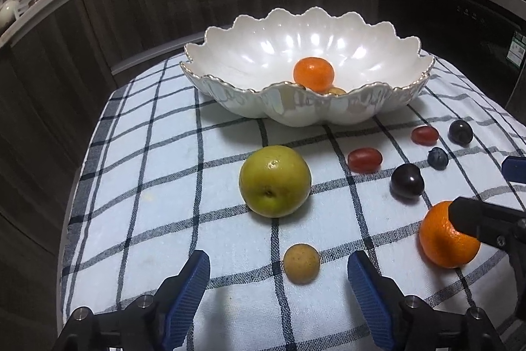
[request] For a grab at the centre of this view, which way would the grab be too far relative to the reddish oval grape @ (x=364, y=160), left or right?
[reply] Left.
[request] After mirroring the image left-to-right, which would appear higher, the reddish oval grape @ (x=364, y=160) or the small tan round fruit @ (x=301, y=260)?
[reply] The reddish oval grape.
